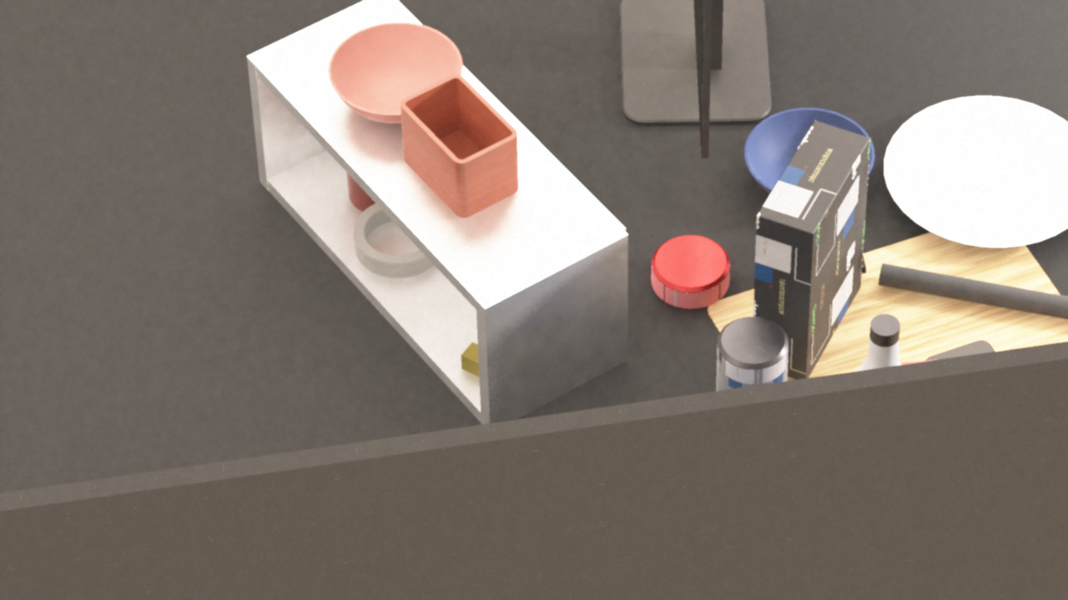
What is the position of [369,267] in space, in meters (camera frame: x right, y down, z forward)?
(-0.180, -0.035, 4.108)

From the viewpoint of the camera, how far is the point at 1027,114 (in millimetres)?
4254

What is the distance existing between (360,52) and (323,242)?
229 millimetres

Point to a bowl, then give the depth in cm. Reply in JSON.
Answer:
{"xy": [390, 67], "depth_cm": 406.3}

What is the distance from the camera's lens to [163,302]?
4108 millimetres

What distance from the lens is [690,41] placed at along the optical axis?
4.360 metres

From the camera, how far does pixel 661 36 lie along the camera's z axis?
14.326ft

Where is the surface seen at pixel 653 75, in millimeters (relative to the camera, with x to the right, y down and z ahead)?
(138, -258, 4322)

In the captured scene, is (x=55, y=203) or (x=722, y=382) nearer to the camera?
(x=722, y=382)

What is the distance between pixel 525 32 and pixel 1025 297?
706mm

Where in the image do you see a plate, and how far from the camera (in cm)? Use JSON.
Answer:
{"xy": [982, 171], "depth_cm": 421.4}

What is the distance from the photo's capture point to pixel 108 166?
13.952 feet

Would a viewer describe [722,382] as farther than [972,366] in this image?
Yes

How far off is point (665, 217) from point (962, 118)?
1.199 feet

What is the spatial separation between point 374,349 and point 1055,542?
0.896 meters

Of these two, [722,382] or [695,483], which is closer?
[695,483]

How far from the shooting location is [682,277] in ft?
13.353

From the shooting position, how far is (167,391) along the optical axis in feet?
13.189

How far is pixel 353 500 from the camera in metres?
3.250
